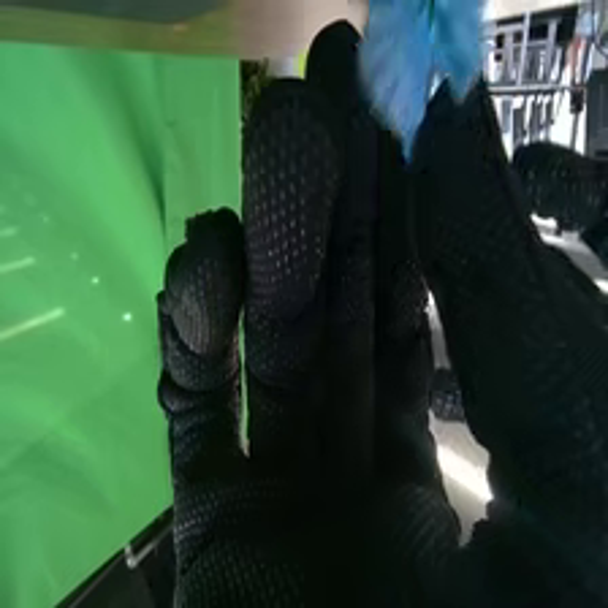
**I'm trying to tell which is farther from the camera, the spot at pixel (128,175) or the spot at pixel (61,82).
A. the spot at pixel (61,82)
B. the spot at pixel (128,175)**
B.

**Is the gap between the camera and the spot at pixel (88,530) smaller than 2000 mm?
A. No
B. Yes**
B.

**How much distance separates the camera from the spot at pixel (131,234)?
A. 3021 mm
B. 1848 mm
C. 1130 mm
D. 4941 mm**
C.

